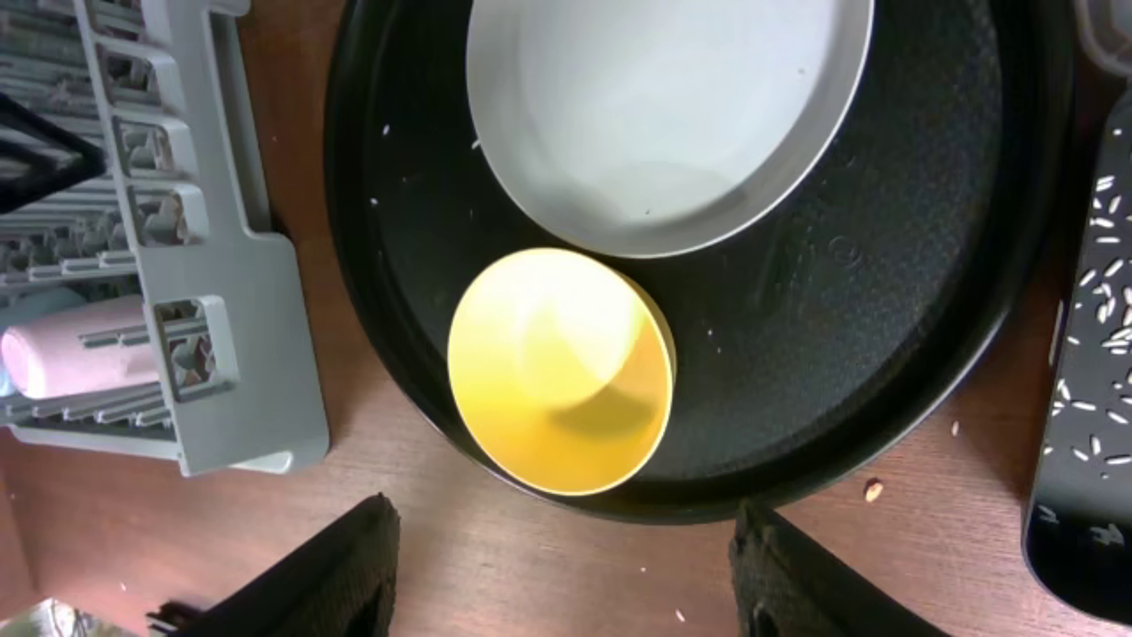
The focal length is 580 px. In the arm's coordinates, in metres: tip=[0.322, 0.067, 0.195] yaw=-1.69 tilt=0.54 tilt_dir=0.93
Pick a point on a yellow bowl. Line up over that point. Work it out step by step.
Yellow bowl: pixel (559, 338)
Where the gripper would land: (757, 329)
Error right in the image ≈ -0.103 m
Error up in the image ≈ -0.014 m
Image right, in the arm's axes = (cos(yaw), sin(yaw)) = (cos(-1.69), sin(-1.69)) = (-0.119, -0.993)
Image up, in the arm's axes = (-sin(yaw), cos(yaw)) = (0.993, -0.119)
Move = error right × image right + error up × image up = -0.103 × (-0.119, -0.993) + (-0.014) × (0.993, -0.119) = (-0.002, 0.104) m
New position = tip + move = (0.322, 0.067) + (-0.002, 0.104) = (0.320, 0.171) m
Length of the move = √((-0.002)² + 0.104²) = 0.104 m
Lined up already (within 0.02 m)? 0.104 ≥ 0.02, so no
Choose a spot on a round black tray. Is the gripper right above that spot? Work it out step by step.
Round black tray: pixel (835, 312)
Where the gripper would land: (757, 329)
Error right in the image ≈ 0.033 m
Error up in the image ≈ 0.012 m
Image right, in the arm's axes = (cos(yaw), sin(yaw)) = (cos(-1.69), sin(-1.69)) = (-0.119, -0.993)
Image up, in the arm's axes = (-sin(yaw), cos(yaw)) = (0.993, -0.119)
Move = error right × image right + error up × image up = 0.033 × (-0.119, -0.993) + 0.012 × (0.993, -0.119) = (0.008, -0.034) m
New position = tip + move = (0.322, 0.067) + (0.008, -0.034) = (0.330, 0.033) m
Length of the move = √(0.008² + (-0.034)²) = 0.035 m
Lined up (within 0.02 m)? 0.035 ≥ 0.02, so no
